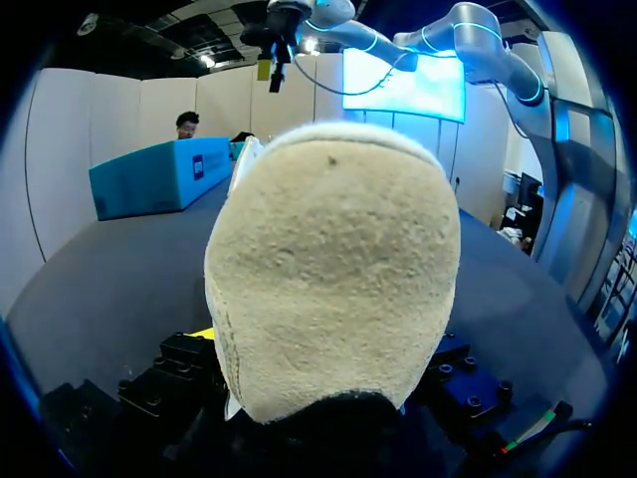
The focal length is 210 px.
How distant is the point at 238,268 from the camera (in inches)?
1.86

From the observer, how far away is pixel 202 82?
1.825 m

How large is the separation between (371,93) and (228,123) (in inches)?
66.39

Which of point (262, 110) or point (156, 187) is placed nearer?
point (156, 187)

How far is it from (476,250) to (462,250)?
31mm

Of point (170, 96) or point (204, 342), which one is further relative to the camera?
point (170, 96)

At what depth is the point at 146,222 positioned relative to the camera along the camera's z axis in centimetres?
30.3

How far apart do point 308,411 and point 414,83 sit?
187.7 centimetres

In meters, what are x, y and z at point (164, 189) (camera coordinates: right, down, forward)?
(-0.294, -0.105, 0.321)

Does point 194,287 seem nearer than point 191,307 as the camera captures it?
No

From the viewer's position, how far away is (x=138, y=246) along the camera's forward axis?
227mm

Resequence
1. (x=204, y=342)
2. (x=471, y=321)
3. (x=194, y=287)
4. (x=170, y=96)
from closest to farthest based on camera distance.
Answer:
(x=204, y=342) → (x=471, y=321) → (x=194, y=287) → (x=170, y=96)

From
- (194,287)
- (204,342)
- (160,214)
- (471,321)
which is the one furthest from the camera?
(160,214)

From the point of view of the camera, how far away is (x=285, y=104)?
1927 millimetres

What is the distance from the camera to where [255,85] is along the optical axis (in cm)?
185.3

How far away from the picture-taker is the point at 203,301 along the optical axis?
0.512 ft

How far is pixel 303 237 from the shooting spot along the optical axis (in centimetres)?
4.4

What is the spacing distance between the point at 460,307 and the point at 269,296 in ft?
0.607

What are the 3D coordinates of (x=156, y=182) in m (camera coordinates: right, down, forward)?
(-0.311, -0.119, 0.310)

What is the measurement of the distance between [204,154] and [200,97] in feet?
8.406

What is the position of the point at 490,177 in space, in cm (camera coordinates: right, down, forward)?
(220.1, -83.9, 189.6)

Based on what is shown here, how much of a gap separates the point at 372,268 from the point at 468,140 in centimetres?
274.9

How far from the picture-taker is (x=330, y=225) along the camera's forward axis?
4.3 centimetres
